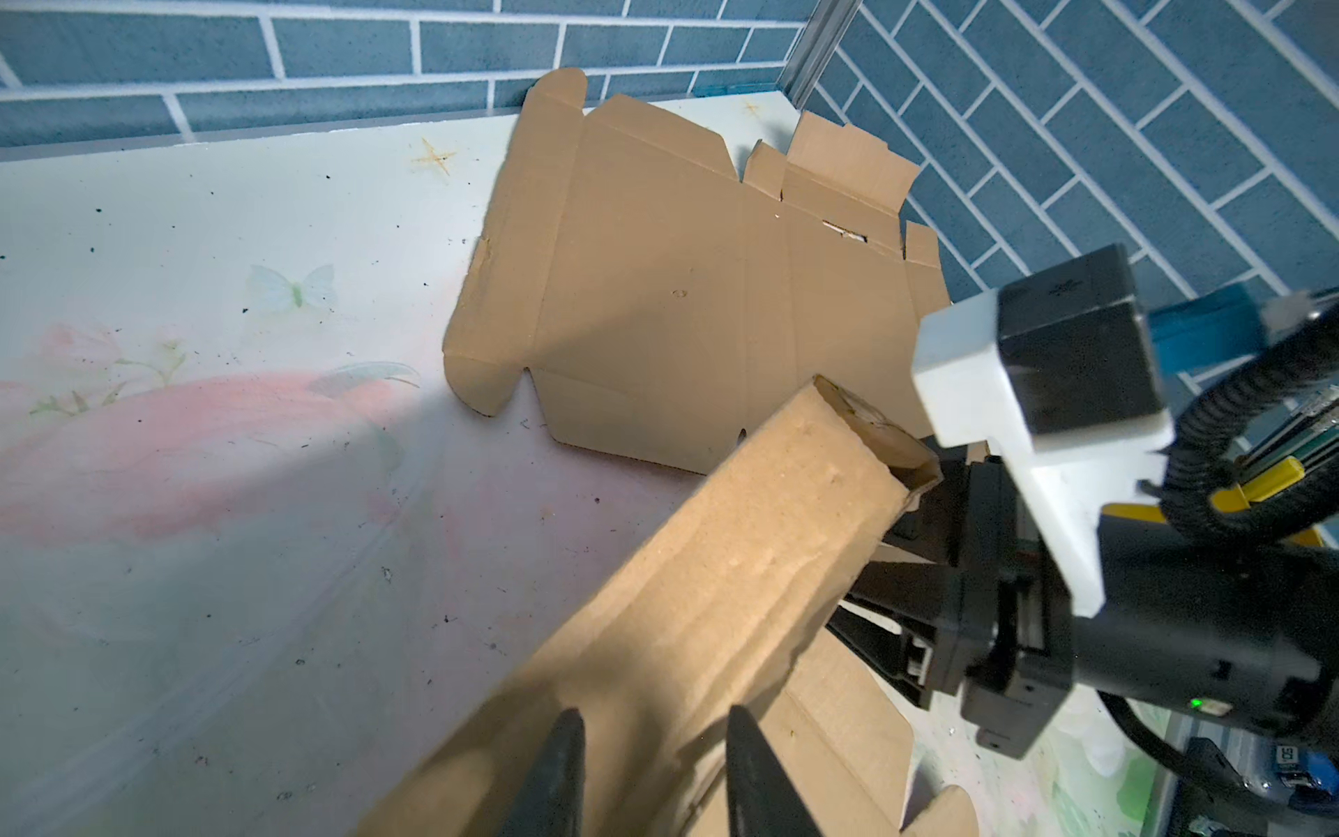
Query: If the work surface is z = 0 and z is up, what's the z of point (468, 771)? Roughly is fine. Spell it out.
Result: Sixteen centimetres.
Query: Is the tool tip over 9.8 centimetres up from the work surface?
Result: Yes.
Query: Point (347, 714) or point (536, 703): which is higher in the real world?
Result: Point (536, 703).
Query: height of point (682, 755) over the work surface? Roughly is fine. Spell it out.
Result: Sixteen centimetres.
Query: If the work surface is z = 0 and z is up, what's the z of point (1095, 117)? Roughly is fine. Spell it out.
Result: Sixteen centimetres.
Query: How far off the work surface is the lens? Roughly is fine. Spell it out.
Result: Twenty-seven centimetres.
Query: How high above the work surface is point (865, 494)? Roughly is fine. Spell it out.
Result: Sixteen centimetres.
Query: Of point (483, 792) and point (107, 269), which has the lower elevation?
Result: Point (107, 269).
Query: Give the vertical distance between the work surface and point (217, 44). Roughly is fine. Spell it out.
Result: Three centimetres.
